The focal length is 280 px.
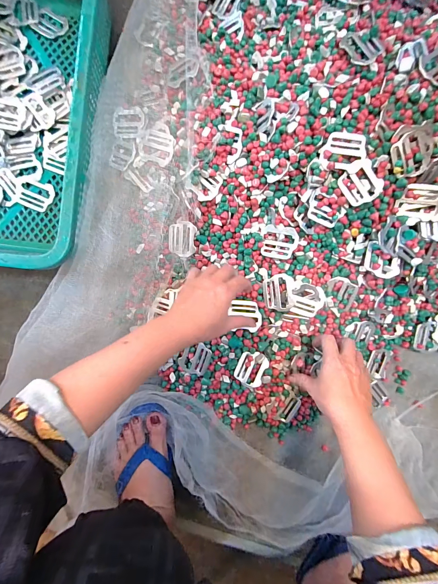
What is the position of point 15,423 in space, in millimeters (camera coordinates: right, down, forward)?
(-177, 114, 239)

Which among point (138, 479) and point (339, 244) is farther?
point (138, 479)

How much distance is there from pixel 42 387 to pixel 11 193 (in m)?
0.36

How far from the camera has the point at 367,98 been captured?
1.230ft

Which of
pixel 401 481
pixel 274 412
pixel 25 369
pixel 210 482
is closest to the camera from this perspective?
pixel 401 481

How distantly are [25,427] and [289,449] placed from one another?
0.42 m

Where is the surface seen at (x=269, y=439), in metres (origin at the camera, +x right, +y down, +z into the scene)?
(0.089, 0.259, 0.487)

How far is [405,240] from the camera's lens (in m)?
0.40

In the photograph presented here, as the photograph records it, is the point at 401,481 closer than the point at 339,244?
Yes

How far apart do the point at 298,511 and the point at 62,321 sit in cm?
46.3

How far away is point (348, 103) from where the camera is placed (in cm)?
37.7

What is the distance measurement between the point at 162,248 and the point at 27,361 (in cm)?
25.2

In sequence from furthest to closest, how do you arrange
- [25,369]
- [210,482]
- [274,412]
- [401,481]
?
[274,412] → [210,482] → [25,369] → [401,481]

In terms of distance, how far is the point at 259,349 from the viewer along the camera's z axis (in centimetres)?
44.4

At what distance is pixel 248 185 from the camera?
1.371 ft

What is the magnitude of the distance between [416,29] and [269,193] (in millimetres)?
310

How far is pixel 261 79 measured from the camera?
1.333 feet

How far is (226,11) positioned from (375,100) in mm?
293

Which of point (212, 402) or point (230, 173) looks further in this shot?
point (212, 402)

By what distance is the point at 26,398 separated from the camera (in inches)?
10.09

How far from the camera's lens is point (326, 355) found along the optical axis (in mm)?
390

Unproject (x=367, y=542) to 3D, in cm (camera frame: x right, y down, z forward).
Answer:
(14.5, 24.5, 27.0)

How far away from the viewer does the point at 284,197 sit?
416 millimetres
